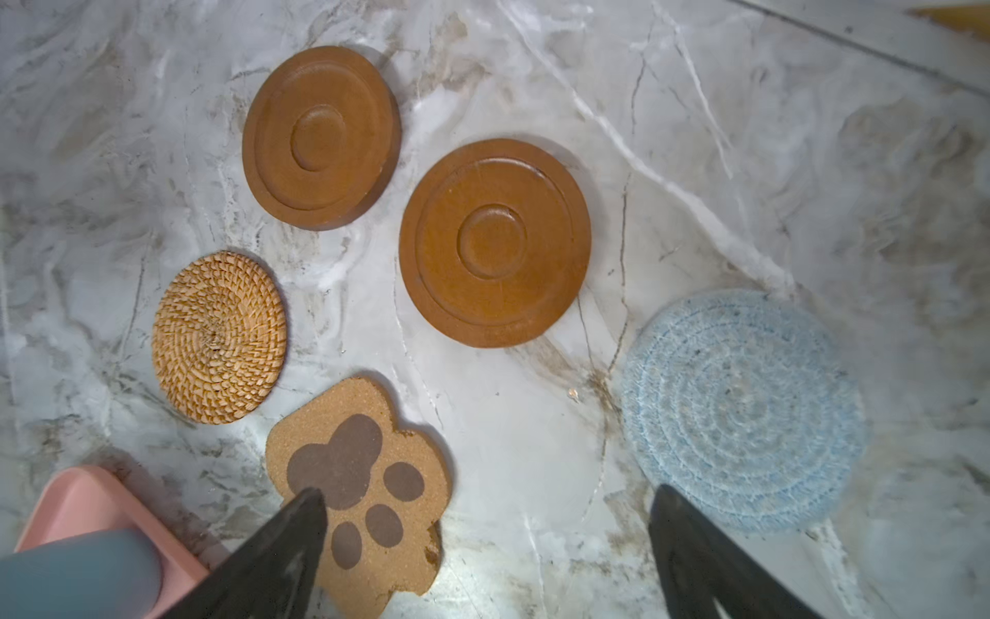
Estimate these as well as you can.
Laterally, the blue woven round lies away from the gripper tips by 5 inches to the right.
